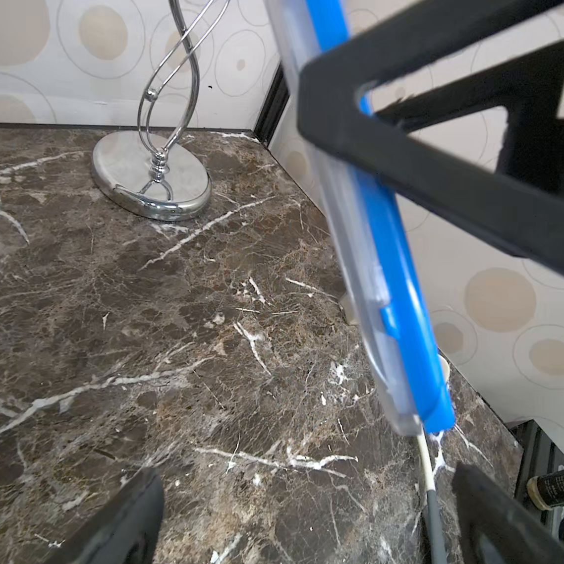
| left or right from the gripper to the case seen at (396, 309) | Right. |
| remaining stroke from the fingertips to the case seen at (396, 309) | 1.7 centimeters. |
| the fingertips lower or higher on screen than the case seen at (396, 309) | Lower. |
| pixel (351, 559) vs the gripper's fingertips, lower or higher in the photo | Lower. |
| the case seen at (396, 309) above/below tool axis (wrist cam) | Up 4.4 centimeters. |
